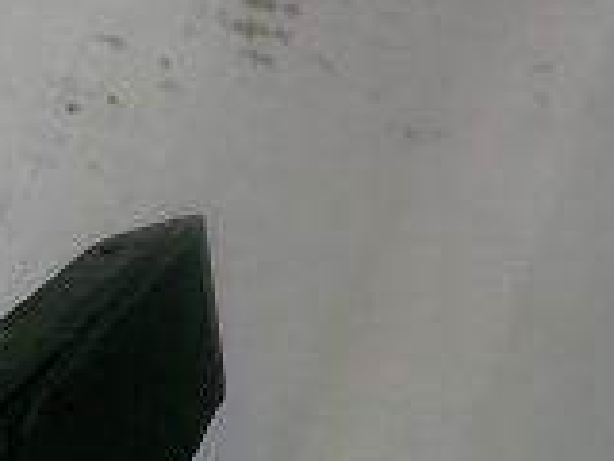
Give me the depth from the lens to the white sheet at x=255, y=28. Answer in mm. 351
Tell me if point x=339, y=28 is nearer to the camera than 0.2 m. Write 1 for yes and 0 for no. 0
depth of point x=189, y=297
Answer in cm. 9.7
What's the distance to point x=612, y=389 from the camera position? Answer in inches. 13.1
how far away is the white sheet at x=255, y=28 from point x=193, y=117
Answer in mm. 44
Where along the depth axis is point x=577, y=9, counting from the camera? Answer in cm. 33.0
